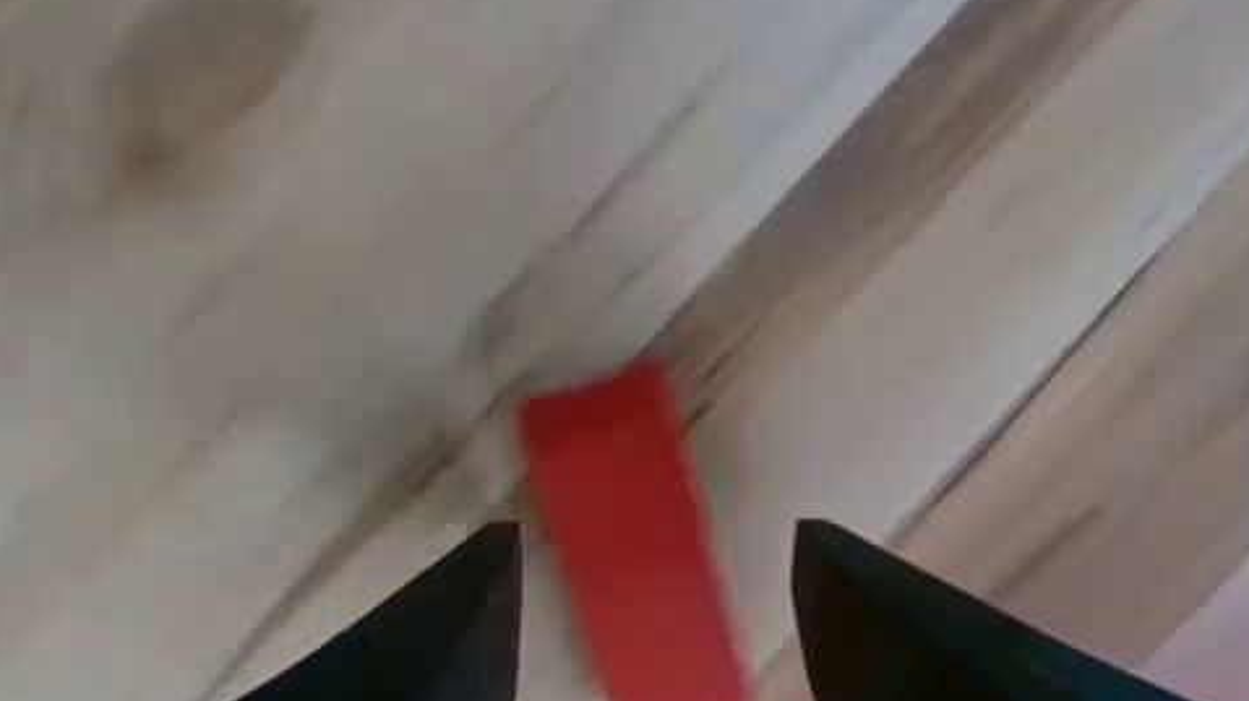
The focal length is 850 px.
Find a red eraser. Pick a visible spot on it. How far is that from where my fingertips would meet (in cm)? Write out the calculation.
Where the fingertips would meet: pixel (670, 557), depth ≈ 10.9 cm
Red eraser: pixel (608, 472), depth ≈ 11.3 cm
Forward = object depth − fingertip depth = 11.3 − 10.9 = 0.4 cm
Right of the fingertips ≈ -0.8 cm
Down from the fingertips ≈ -1.0 cm
Total distance = √(forward² + right² + down²) = √(0.4² + (-0.8)² + (-1.0)²) = 1.3 cm
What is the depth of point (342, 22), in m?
0.11
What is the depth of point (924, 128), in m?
0.12
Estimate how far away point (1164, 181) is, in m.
0.12
